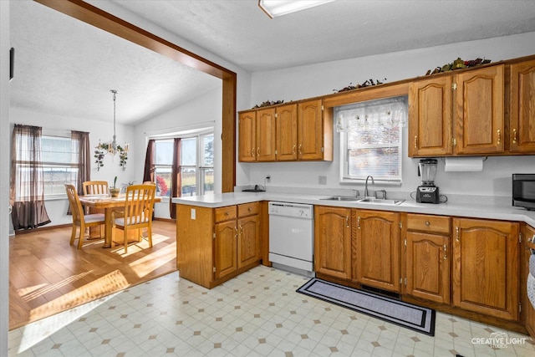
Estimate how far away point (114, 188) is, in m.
4.58
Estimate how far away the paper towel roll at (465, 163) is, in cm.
248.8
